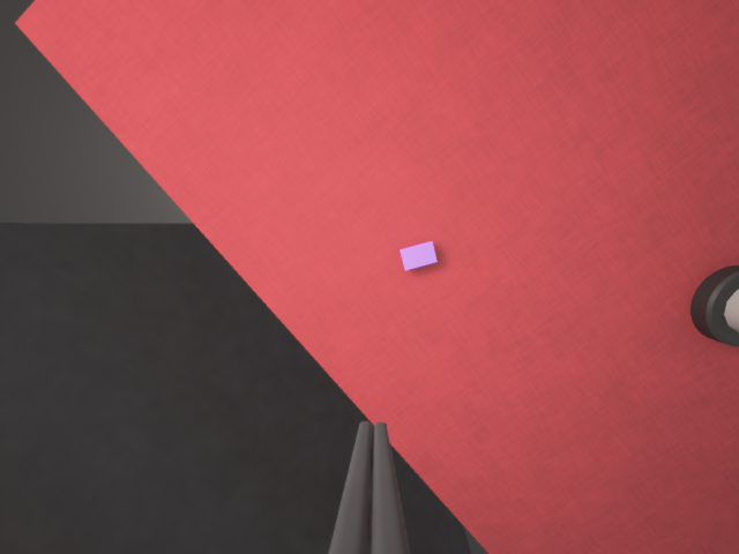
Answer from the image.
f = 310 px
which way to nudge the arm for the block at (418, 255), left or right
It's right for the block at (418, 255).
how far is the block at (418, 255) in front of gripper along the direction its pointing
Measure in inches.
Approximately 9.5 in.
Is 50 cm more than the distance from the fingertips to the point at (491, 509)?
Yes
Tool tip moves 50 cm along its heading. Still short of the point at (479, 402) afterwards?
No
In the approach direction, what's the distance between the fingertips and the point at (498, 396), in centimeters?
About 24.8 cm along the axis.
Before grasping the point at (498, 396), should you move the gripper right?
Yes
